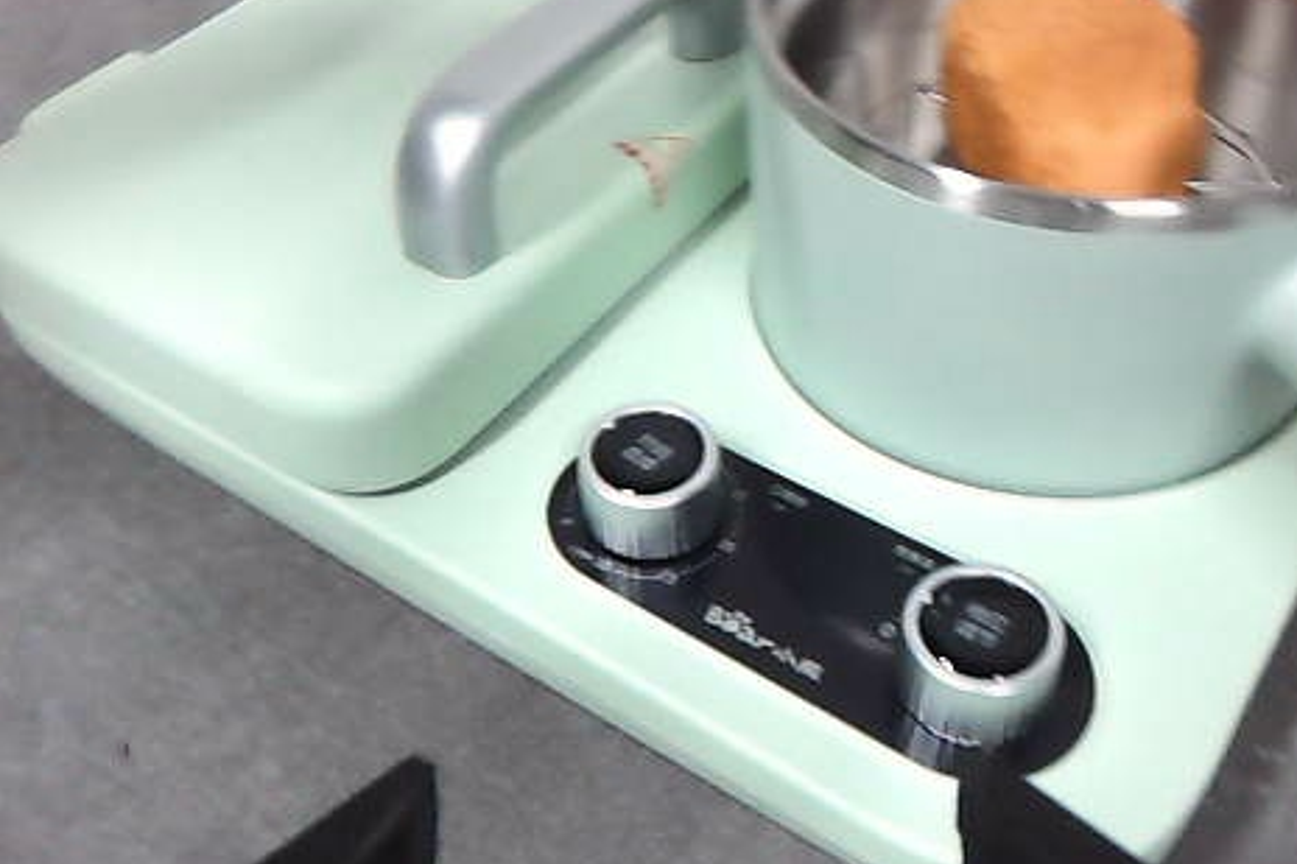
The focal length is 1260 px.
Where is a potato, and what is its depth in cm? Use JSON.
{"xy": [1074, 62], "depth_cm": 27.7}
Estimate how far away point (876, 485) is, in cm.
30.6
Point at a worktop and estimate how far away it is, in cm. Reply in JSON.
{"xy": [29, 722], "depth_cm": 33.1}
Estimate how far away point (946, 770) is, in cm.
25.7
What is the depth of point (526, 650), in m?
0.293
